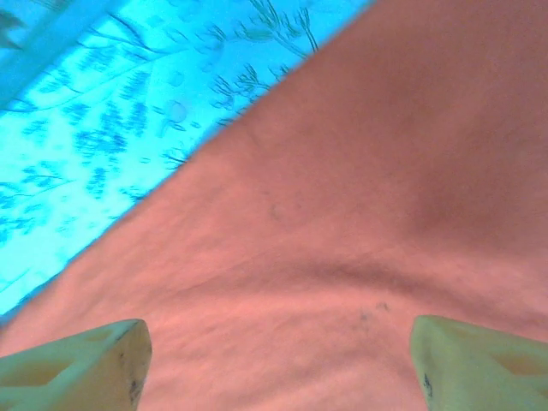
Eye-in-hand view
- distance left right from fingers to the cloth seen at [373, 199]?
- 34 mm right
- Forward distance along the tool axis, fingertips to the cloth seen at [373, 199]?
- 41 mm
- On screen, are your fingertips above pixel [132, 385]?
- yes
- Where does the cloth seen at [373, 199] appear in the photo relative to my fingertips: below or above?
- above
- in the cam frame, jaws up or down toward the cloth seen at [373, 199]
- up
